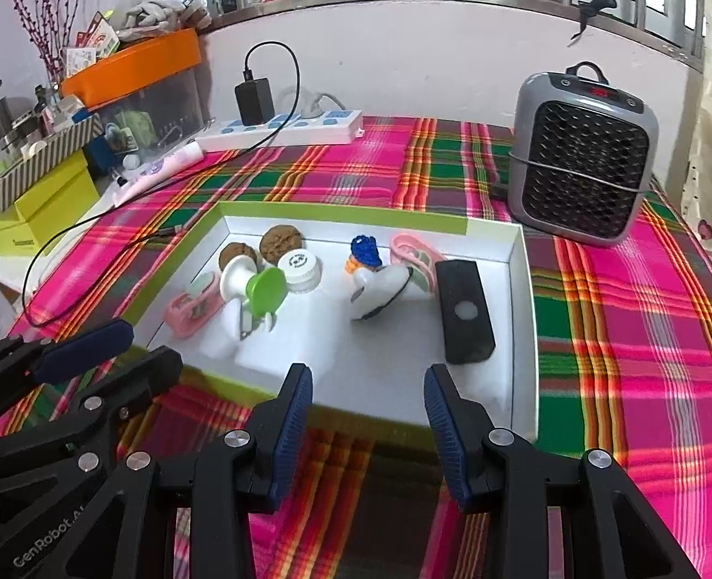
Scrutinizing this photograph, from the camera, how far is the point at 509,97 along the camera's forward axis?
0.446m

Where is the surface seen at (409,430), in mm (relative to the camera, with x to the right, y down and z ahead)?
(22, 58, 131)

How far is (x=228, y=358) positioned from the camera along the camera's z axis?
19.8 cm

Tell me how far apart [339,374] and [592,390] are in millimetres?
149

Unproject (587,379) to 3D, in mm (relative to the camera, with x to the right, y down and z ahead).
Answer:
(136, 53, 161)

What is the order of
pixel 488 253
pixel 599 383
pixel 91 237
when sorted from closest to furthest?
pixel 599 383
pixel 488 253
pixel 91 237

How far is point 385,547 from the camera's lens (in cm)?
11.9

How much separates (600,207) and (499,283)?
10.6cm

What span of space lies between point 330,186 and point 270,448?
0.292 metres

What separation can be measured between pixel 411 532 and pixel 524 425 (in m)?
0.070

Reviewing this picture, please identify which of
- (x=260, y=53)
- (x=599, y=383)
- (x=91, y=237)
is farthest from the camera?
(x=260, y=53)

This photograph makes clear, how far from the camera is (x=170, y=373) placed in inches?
4.93

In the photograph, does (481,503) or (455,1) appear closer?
(481,503)

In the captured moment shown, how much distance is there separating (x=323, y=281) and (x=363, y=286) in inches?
1.77

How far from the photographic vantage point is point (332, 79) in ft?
1.660

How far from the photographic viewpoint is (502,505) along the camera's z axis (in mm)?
56

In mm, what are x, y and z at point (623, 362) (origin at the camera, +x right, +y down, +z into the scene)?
(169, 47, 162)

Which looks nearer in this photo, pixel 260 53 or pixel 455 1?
pixel 455 1

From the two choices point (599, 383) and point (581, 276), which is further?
point (581, 276)

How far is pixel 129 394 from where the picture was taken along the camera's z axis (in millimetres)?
102

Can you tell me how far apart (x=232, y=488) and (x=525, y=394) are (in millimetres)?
131

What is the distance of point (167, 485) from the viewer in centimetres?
6.3

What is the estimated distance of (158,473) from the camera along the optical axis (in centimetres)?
6.5
